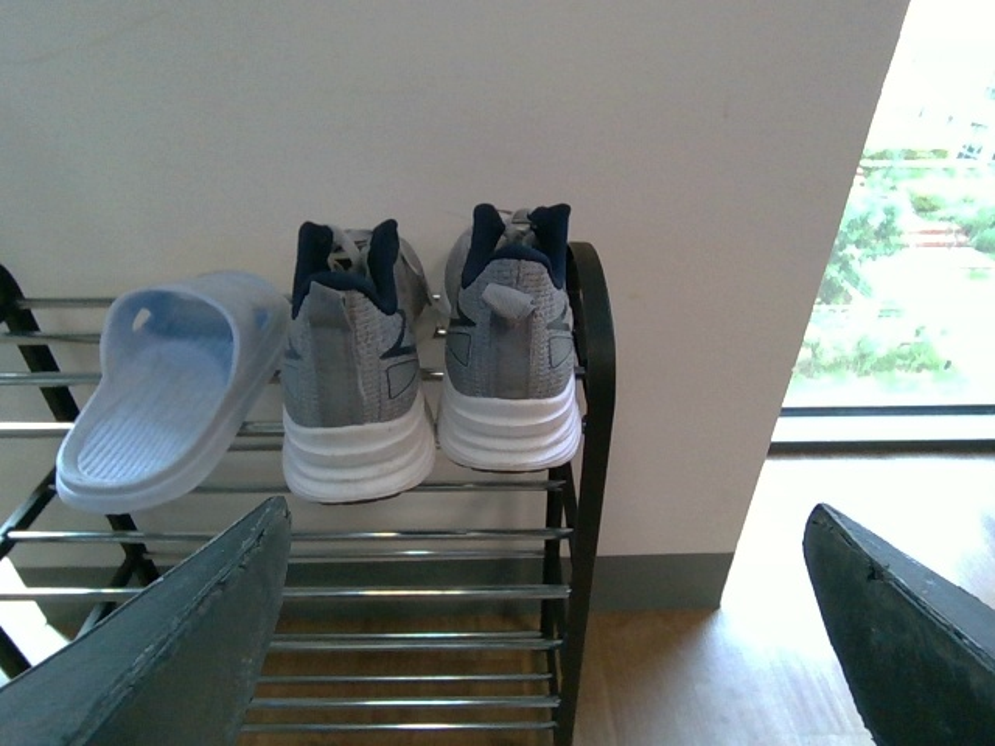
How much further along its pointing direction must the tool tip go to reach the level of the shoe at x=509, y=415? about 18.1 centimetres
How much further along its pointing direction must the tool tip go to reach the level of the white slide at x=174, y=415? about 21.8 centimetres
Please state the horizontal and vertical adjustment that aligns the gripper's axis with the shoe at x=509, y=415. 0.3 centimetres to the left and 9.9 centimetres down
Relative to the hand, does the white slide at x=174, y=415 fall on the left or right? left
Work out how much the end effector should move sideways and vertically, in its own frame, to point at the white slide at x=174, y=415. 19.3 centimetres to the left and 12.4 centimetres down
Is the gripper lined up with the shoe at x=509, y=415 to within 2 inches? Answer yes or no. no
